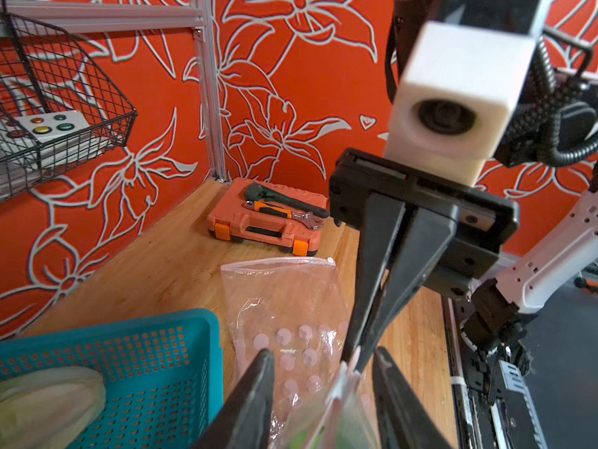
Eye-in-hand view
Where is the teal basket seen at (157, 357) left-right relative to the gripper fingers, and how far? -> Left by 240 mm.
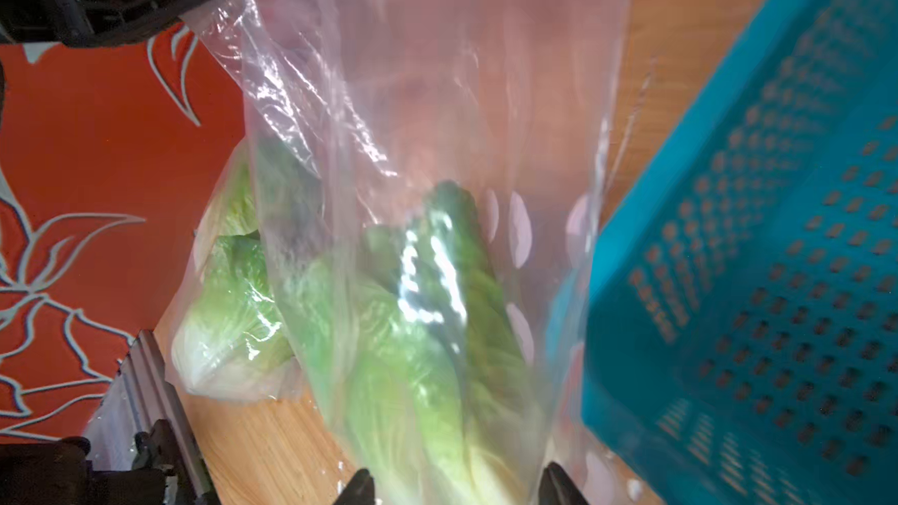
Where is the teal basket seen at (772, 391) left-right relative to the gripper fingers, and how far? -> Right by 155 mm.
